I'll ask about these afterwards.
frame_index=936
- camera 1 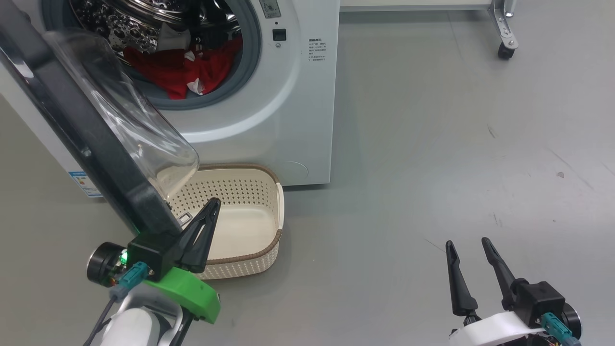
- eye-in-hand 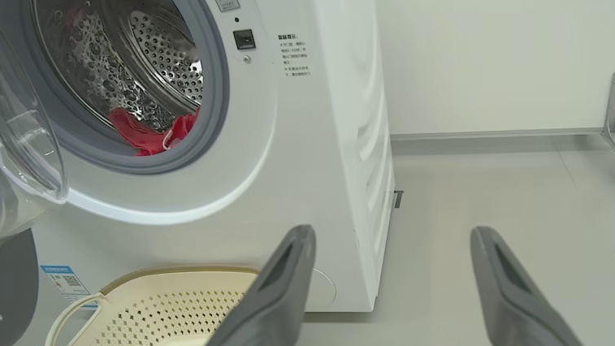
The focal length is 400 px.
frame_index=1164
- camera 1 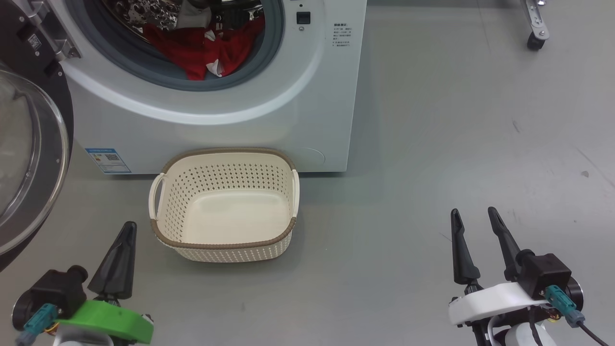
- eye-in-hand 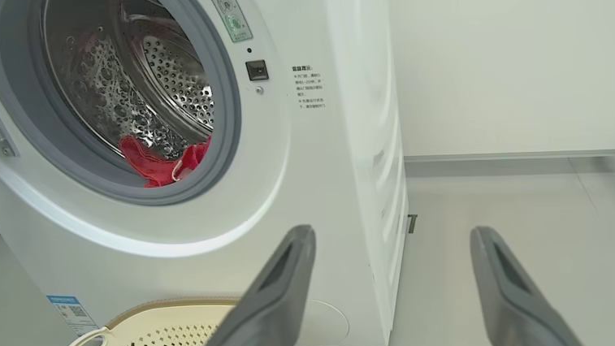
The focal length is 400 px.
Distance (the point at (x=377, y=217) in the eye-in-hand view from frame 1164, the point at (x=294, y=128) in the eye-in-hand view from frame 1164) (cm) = 18.2
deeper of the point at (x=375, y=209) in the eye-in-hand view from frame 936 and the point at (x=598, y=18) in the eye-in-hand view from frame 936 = point at (x=598, y=18) in the eye-in-hand view from frame 936
